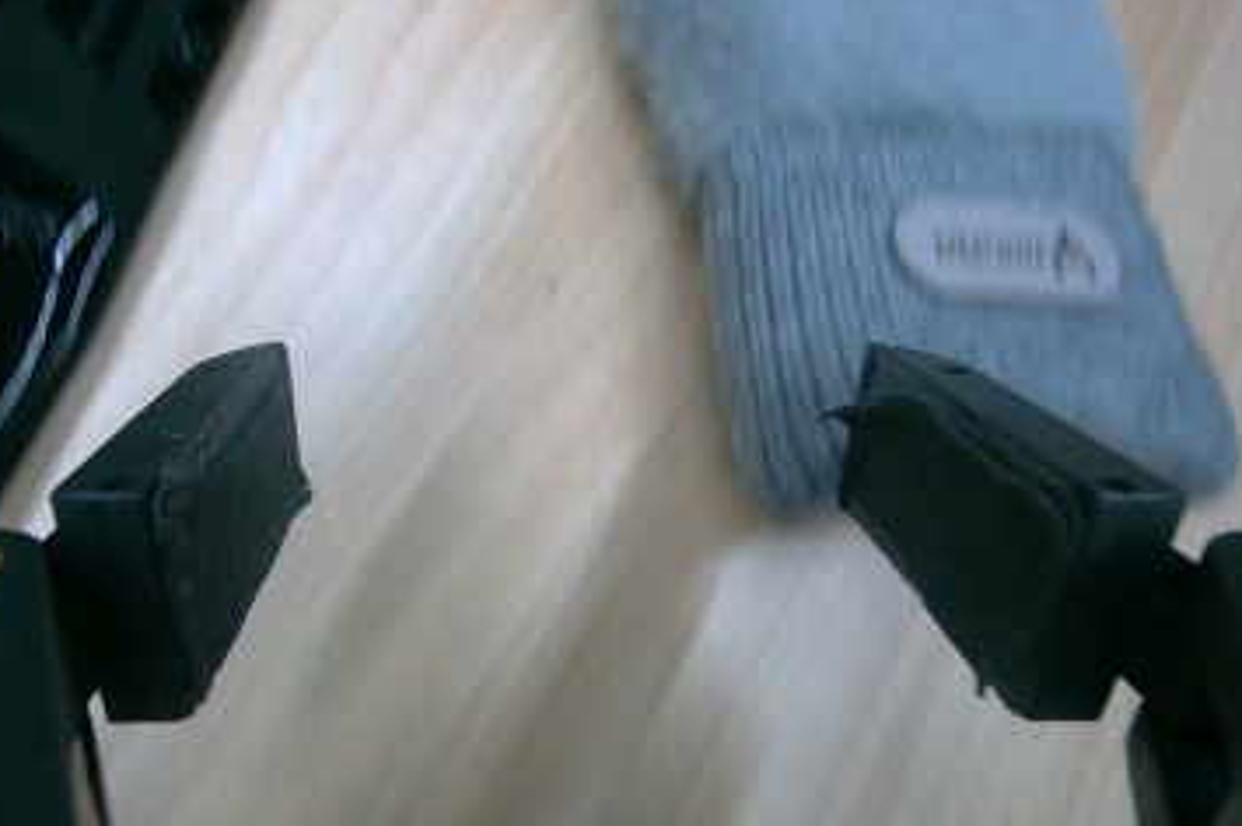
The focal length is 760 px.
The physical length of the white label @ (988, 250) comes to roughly 36mm.
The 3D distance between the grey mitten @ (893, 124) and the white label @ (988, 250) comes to 31mm.
